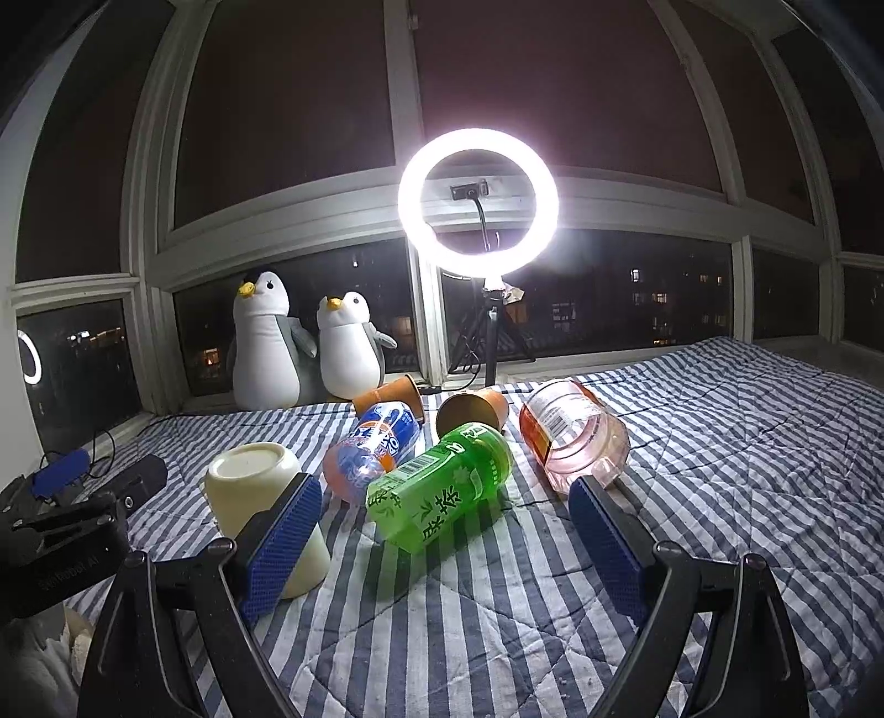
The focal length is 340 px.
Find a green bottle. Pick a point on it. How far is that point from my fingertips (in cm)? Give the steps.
Where the fingertips would meet: pixel (446, 476), depth ≈ 12.9 cm
Green bottle: pixel (412, 502), depth ≈ 22.1 cm
Forward = object depth - fingertip depth = 22.1 - 12.9 = 9.2 cm
Right of the fingertips ≈ -2.2 cm
Down from the fingertips ≈ 4.5 cm
Straight-line distance = √(forward² + right² + down²) = √(9.2² + (-2.2)² + 4.5²) = 10.5 cm
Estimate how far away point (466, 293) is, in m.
0.684
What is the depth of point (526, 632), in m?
0.152
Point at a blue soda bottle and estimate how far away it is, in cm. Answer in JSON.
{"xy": [379, 444], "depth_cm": 30.7}
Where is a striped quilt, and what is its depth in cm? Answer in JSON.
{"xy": [403, 619], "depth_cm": 17.2}
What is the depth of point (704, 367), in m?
0.494
